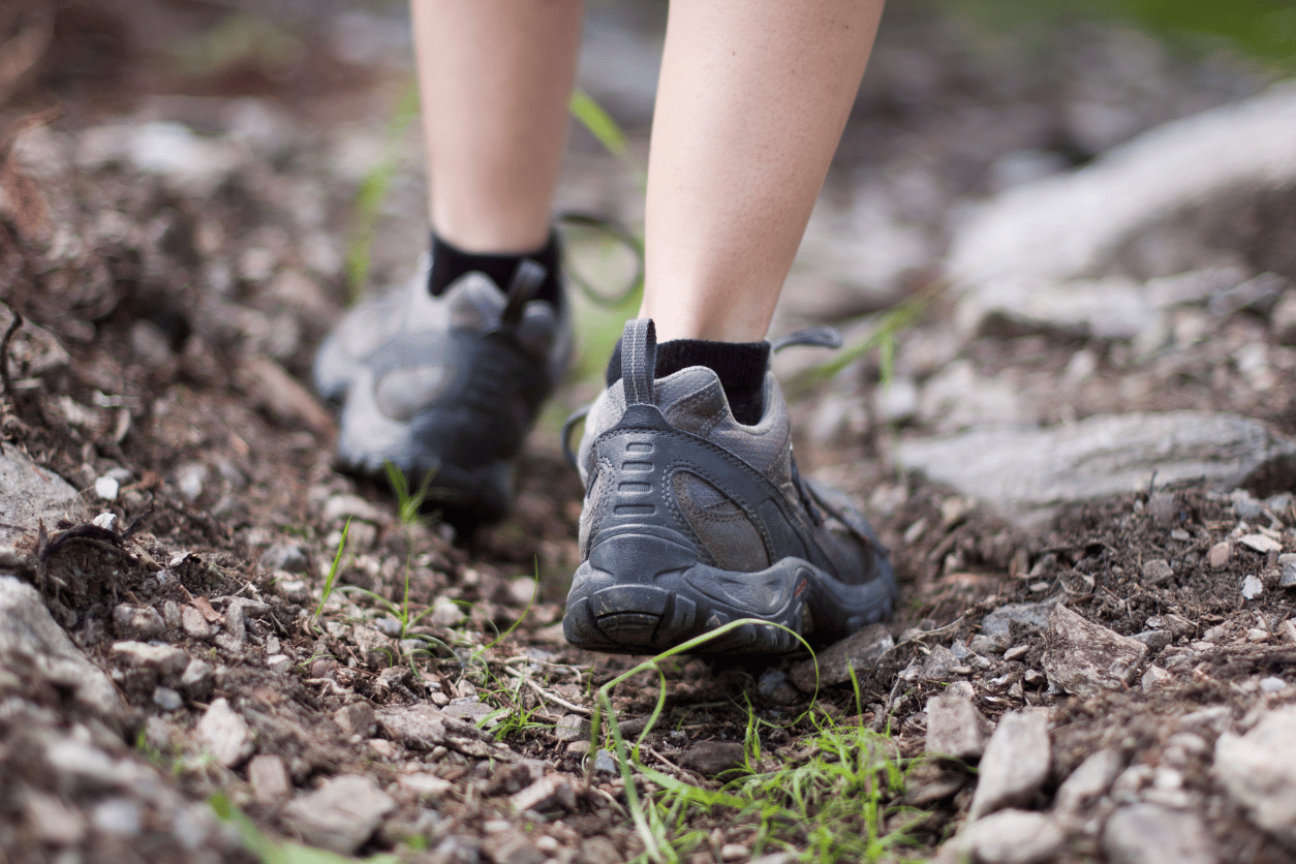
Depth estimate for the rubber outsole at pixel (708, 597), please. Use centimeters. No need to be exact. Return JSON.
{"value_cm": 42}
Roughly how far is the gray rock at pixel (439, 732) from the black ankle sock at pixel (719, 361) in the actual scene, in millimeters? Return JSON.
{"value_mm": 197}
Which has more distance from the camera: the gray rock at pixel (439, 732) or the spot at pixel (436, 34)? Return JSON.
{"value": "spot at pixel (436, 34)"}
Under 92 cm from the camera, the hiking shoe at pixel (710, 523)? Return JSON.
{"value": true}
